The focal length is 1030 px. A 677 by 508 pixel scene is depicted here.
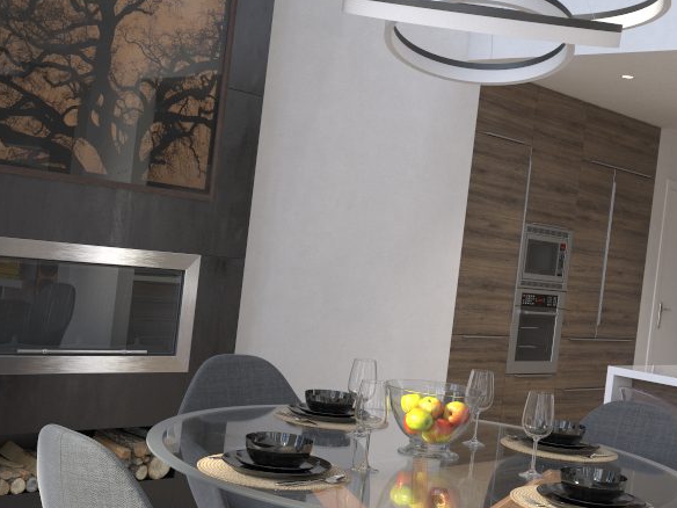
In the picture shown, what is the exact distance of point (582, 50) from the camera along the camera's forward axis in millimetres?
5528

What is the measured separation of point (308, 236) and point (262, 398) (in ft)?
5.98

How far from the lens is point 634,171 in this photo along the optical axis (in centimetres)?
755

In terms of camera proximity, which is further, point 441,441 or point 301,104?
point 301,104

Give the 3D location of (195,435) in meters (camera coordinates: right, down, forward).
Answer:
(-0.38, 0.48, 2.75)

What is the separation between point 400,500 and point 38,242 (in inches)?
87.9

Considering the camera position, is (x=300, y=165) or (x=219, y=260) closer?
(x=219, y=260)

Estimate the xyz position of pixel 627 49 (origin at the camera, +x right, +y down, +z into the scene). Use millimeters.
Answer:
(1523, -1080, 5323)

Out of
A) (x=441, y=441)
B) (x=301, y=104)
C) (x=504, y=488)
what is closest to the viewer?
(x=504, y=488)

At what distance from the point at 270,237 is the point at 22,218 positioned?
4.90 feet

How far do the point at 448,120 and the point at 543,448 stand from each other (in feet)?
11.0

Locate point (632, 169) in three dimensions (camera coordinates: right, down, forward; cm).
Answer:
(219, -63, 753)

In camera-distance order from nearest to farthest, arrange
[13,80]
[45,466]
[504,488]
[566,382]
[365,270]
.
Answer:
1. [45,466]
2. [504,488]
3. [13,80]
4. [365,270]
5. [566,382]

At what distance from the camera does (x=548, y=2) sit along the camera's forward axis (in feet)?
8.48

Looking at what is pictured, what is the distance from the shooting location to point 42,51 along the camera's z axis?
393 centimetres

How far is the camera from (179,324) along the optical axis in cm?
447

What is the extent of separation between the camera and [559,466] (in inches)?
111

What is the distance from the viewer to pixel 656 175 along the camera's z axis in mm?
7786

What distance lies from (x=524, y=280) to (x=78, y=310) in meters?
3.40

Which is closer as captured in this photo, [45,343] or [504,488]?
[504,488]

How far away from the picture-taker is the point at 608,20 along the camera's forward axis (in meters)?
3.04

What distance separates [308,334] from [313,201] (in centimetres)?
70

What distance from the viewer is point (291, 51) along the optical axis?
5.18m
